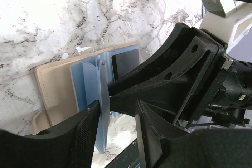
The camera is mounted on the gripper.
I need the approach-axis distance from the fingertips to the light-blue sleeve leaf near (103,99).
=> 8 mm
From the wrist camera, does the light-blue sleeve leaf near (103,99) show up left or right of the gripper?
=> left
